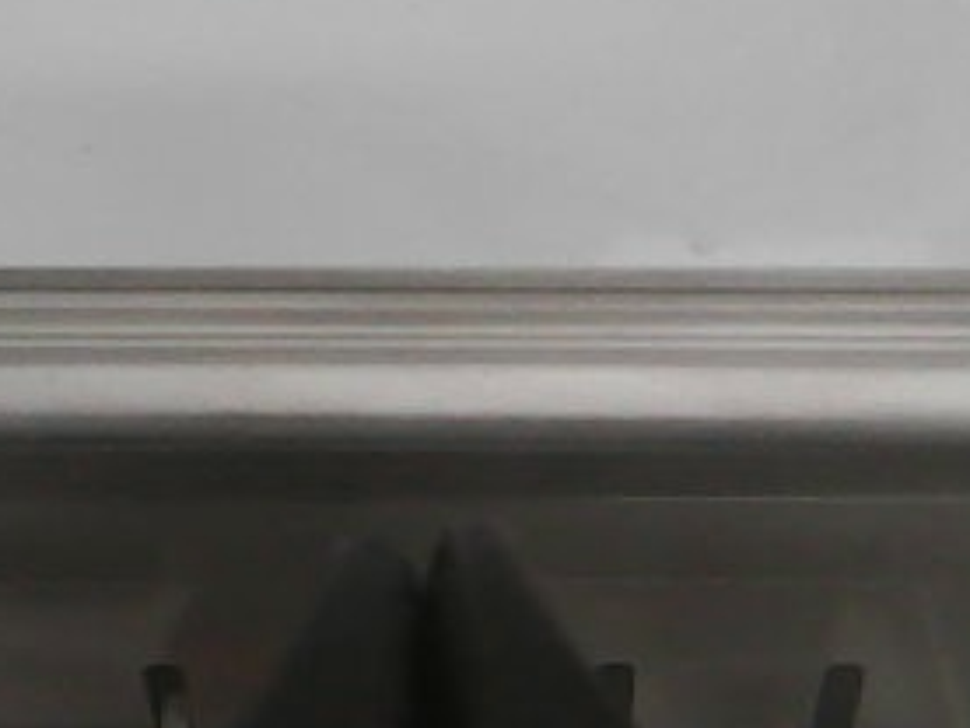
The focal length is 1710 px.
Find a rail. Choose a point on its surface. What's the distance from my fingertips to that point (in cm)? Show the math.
Where the fingertips would meet: pixel (450, 656), depth ~ 11.7 cm
Rail: pixel (358, 351), depth ~ 19.5 cm
Forward = object depth - fingertip depth = 19.5 - 11.7 = 7.8 cm
Right of the fingertips ~ -1.0 cm
Down from the fingertips ~ -1.3 cm
Total distance = sqrt(forward**2 + right**2 + down**2) = sqrt(7.8**2 + (-1.0)**2 + (-1.3)**2) = 8.0 cm
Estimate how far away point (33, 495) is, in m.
0.207
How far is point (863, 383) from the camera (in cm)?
19.2
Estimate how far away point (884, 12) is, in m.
0.198
